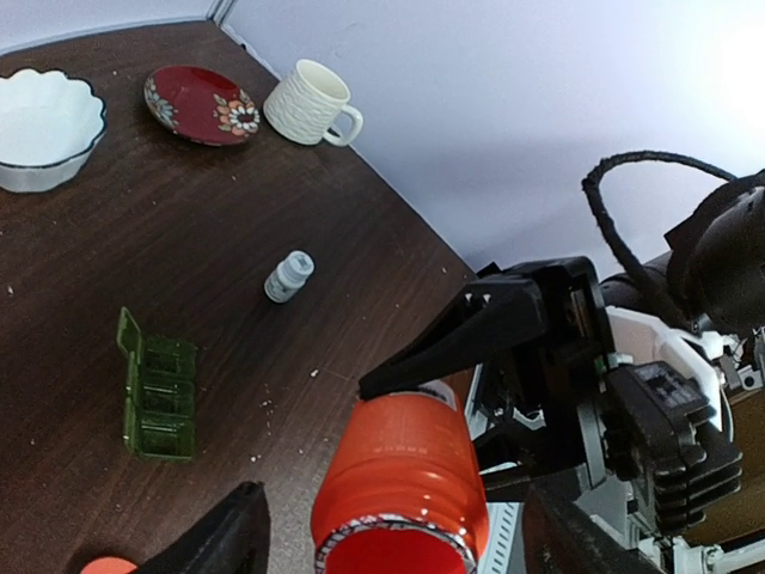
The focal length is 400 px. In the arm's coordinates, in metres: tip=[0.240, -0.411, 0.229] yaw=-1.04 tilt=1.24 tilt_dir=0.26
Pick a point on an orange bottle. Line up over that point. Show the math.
Orange bottle: pixel (399, 507)
Spot straight below the gripper: (397, 508)
Offset right in the picture ~ -0.004 m
Offset up in the picture ~ -0.001 m
Picture right, in the arm's axes = (cos(yaw), sin(yaw)) = (cos(-1.04), sin(-1.04)) = (0.506, -0.862)
Picture up, in the arm's axes = (-sin(yaw), cos(yaw)) = (0.862, 0.506)
Move = offset right * picture right + offset up * picture up = -0.004 * (0.506, -0.862) + (-0.001) * (0.862, 0.506) = (-0.003, 0.003) m
Goal = tip + move = (0.240, -0.411) + (-0.003, 0.003) = (0.237, -0.408) m
Length of the move = sqrt((-0.003)**2 + 0.003**2) = 0.004 m
Lined up before the move (within 0.02 m)? 0.004 < 0.02, so yes
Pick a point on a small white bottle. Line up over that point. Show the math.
Small white bottle: pixel (293, 272)
Spot straight below the gripper: (397, 508)
Offset right in the picture ~ 0.015 m, after correcting for the viewing angle (in raw pixels, the point is left of the landing spot)
Offset up in the picture ~ 0.223 m
Picture right, in the arm's axes = (cos(yaw), sin(yaw)) = (cos(-1.04), sin(-1.04)) = (0.506, -0.862)
Picture up, in the arm's axes = (-sin(yaw), cos(yaw)) = (0.862, 0.506)
Move = offset right * picture right + offset up * picture up = 0.015 * (0.506, -0.862) + 0.223 * (0.862, 0.506) = (0.200, 0.100) m
Goal = tip + move = (0.240, -0.411) + (0.200, 0.100) = (0.440, -0.311) m
Length of the move = sqrt(0.200**2 + 0.100**2) = 0.224 m
Lined up before the move (within 0.02 m)? 0.224 >= 0.02, so no
